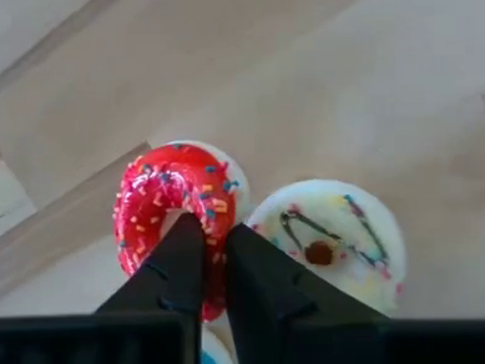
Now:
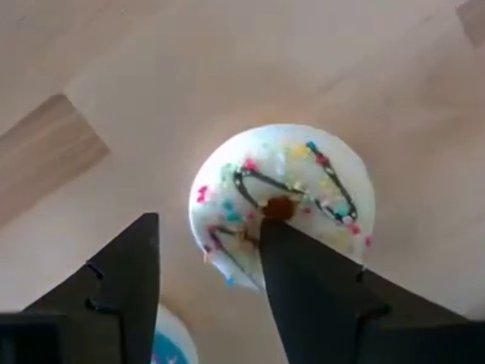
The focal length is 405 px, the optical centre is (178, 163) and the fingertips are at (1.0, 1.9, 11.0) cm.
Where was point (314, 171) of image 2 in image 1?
[349, 219]
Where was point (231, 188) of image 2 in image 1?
[278, 227]
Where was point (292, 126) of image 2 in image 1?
[336, 182]
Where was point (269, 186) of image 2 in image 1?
[312, 229]
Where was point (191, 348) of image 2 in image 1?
out of view
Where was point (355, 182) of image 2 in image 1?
[387, 232]
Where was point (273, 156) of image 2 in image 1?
[315, 203]
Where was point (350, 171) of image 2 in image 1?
[382, 222]
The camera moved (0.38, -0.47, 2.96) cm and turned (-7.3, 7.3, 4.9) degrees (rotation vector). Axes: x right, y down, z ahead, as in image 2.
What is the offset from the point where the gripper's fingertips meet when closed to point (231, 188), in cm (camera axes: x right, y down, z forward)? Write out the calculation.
Match in image 1: (278, 227)
Lens distortion: small
Without the rotation = (278, 227) rotated by (7.3, -7.3, -4.9) degrees = (227, 168)
Shift in y = 168 - 188 = -20 px
Pixels from centre = 168 - 163 = 5 px
Depth = (focal length × move down - pixels from centre × move ahead) / shift = (405 × (-0.47) - 5 × 2.96) / (-20) = (-190.35 - 14.8) / (-20) = -205.15 / (-20) = 10.3 cm
Right of the camera = (x - centre x) × depth / focal length = (231 - 178) × 10.3 / 405 = 1.3 cm
Down from the camera = (y - centre y) × depth / focal length = (188 - 163) × 10.3 / 405 = 0.6 cm
Offset = (right, down, depth) - fingertips = (1.3, 0.6, 10.3) - (1.0, 1.9, 11.0) = (0.3, -1.3, -0.7) cm
Between the fingers? maybe
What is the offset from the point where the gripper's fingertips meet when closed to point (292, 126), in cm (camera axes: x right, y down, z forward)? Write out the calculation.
Match in image 1: (336, 182)
Lens distortion: small
Without the rotation = (336, 182) rotated by (7.3, -7.3, -4.9) degrees = (278, 120)
Shift in x = 278 - 292 = -14 px
Pixels from centre = 278 - 178 = 100 px
Depth = (focal length × move right - pixels from centre × move ahead) / shift = (405 × 0.38 - 100 × 2.96) / (-14) = (153.9 - 296) / (-14) = -142.1 / (-14) = 10.2 cm
Right of the camera = (x - centre x) × depth / focal length = (292 - 178) × 10.2 / 405 = 2.9 cm
Down from the camera = (y - centre y) × depth / focal length = (126 - 163) × 10.2 / 405 = -0.9 cm
Offset = (right, down, depth) - fingertips = (2.9, -0.9, 10.2) - (1.0, 1.9, 11.0) = (1.9, -2.8, -0.8) cm
Between the fingers? no
